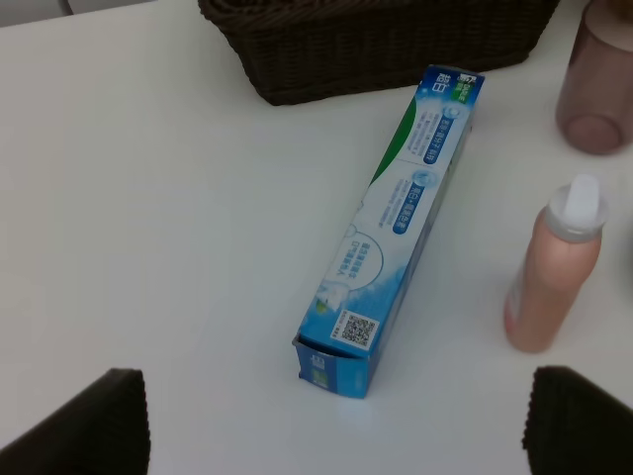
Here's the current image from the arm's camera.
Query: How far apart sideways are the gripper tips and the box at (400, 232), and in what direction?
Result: right 4.3 cm
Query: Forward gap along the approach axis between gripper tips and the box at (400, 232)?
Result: about 22.2 cm
